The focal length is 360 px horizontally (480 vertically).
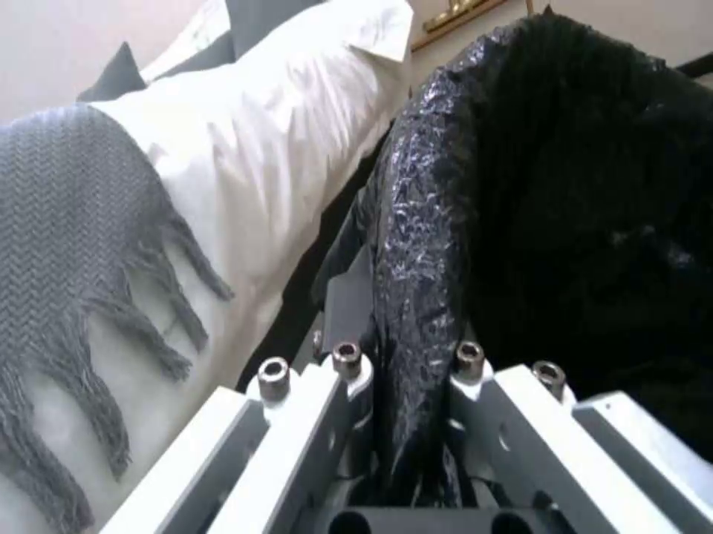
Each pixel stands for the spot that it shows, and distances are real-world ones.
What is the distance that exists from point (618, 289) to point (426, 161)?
155 mm

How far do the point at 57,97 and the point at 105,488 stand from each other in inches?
80.96

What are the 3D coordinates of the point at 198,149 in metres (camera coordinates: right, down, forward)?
(-0.184, -0.105, 0.418)

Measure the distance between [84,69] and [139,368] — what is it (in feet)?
6.229

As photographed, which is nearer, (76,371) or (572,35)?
(572,35)

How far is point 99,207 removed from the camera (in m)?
0.317

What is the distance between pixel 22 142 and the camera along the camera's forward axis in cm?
29.4

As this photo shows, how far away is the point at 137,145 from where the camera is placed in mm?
359

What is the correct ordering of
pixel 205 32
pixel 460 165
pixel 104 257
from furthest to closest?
pixel 205 32, pixel 104 257, pixel 460 165

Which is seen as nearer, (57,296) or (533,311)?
(533,311)

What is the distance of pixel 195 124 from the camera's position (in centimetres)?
43.1

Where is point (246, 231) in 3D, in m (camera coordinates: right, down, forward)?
(-0.138, -0.036, 0.452)

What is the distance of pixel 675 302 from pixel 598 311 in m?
0.037

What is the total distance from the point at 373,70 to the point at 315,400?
96.5cm

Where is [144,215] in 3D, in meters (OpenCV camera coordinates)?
(-0.202, -0.039, 0.341)

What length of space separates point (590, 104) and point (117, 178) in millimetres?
371

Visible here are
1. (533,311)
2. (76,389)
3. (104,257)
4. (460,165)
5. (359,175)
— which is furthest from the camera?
(359,175)

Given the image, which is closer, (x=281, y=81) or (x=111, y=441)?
(x=111, y=441)

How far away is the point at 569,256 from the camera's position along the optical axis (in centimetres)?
19.3

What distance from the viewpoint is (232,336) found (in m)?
0.399

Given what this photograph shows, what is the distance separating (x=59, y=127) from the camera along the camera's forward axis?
1.049ft

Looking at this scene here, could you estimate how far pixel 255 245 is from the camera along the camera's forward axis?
1.524 ft

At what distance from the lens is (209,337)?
14.46 inches
